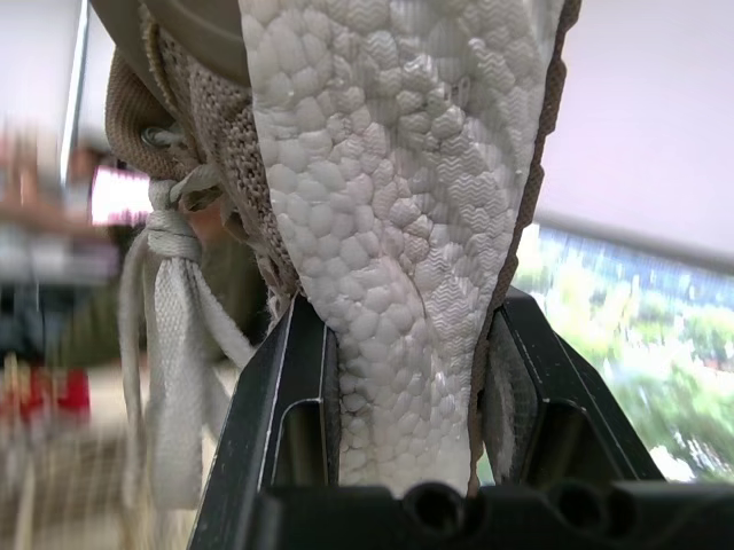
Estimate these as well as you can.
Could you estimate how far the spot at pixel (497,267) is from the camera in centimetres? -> 7.6 cm.
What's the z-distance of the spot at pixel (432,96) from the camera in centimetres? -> 6.2 cm.
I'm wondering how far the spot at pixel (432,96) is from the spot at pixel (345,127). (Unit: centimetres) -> 1.3 cm.
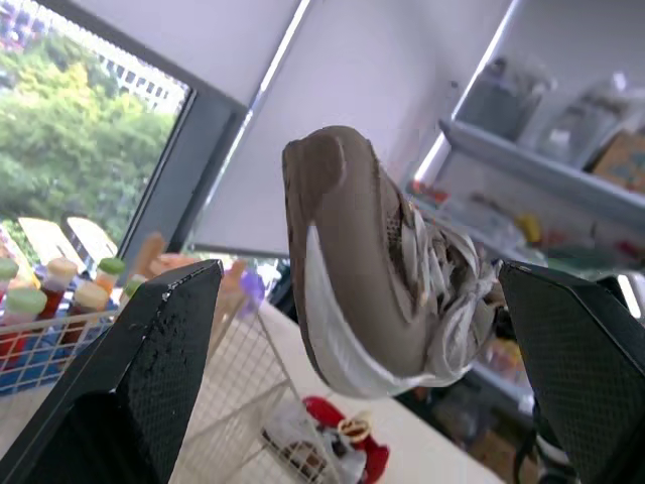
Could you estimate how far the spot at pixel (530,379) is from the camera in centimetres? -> 9.2 cm.
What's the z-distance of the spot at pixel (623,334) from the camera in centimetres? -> 6.3 cm.
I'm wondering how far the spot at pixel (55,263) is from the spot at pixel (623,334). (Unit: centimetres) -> 55.4 cm.
